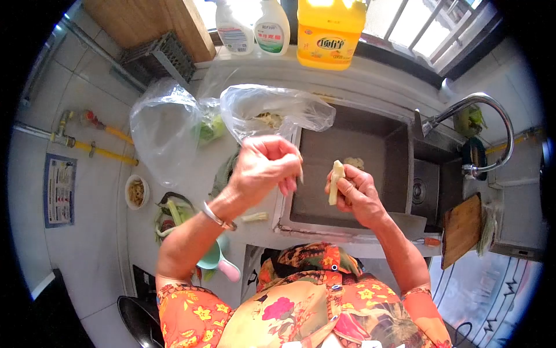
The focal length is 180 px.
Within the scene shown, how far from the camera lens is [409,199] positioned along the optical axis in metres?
0.461

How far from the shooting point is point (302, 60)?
39.2 cm

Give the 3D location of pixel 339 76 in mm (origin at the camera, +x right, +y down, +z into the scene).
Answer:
(188, -345, 489)

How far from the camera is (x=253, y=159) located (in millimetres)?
211

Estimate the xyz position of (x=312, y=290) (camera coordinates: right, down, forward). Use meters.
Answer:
(0.047, 0.164, 0.236)

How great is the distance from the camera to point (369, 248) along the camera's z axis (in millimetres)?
469

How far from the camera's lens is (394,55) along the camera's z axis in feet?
1.382

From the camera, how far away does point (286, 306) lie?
0.197 metres

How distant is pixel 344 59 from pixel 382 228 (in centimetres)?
39.3

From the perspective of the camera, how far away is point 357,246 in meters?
0.470

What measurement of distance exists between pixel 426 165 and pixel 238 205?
84.5 centimetres

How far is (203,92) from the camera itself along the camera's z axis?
0.462 m

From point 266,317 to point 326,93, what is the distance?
0.589 m

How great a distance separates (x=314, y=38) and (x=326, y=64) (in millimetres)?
98

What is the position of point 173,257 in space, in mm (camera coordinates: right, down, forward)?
(-160, 111, 214)

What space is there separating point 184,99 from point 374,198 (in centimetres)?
41.7

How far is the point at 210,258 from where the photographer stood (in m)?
0.377

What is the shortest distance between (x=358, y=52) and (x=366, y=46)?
45 millimetres
